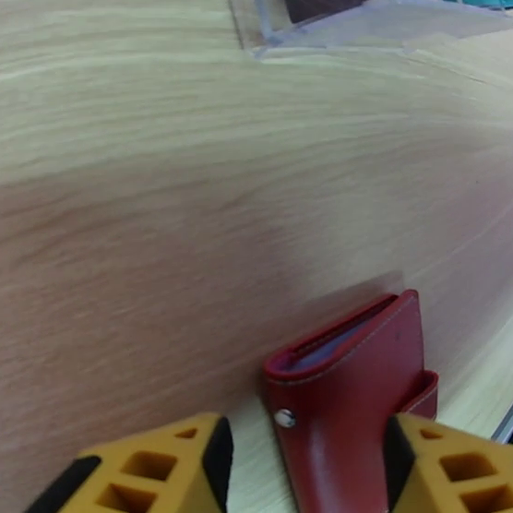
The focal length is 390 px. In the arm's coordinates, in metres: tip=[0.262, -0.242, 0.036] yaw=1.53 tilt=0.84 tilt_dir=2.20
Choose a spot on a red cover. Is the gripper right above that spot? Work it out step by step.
Red cover: at (336, 385)
Spot straight below the gripper: (259, 404)
Gap right in the image ≈ 0.020 m
Gap up in the image ≈ 0.005 m
Image right, in the arm's axes = (cos(yaw), sin(yaw)) = (cos(1.53), sin(1.53)) = (0.041, 0.999)
Image up, in the arm's axes = (-sin(yaw), cos(yaw)) = (-0.999, 0.041)
Move = gap right × image right + gap up × image up = 0.020 × (0.041, 0.999) + 0.005 × (-0.999, 0.041) = (-0.004, 0.020) m
Goal = tip + move = (0.262, -0.242) + (-0.004, 0.020) = (0.258, -0.222) m
Distance to move = √((-0.004)² + 0.020²) = 0.02040 m
Lined up (within 0.02 m)? 0.02040 ≥ 0.02, so no
